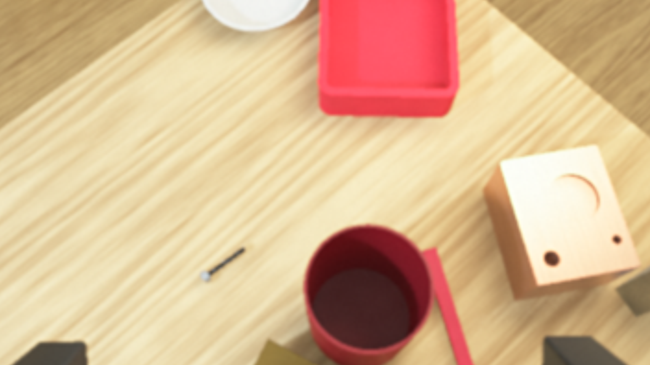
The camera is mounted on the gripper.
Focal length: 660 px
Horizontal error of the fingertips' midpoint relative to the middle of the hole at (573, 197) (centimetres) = 23.6
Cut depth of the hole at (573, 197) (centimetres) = 0.6
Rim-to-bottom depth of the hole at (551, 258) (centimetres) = 1.8
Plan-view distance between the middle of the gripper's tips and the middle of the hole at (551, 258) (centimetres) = 19.2
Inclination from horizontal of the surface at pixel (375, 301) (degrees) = 0
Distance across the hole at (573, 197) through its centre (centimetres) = 3.7
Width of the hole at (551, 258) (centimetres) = 1.3
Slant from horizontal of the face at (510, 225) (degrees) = 89
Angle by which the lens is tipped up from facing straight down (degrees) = 21
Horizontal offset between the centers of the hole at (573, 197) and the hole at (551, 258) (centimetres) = 5.0
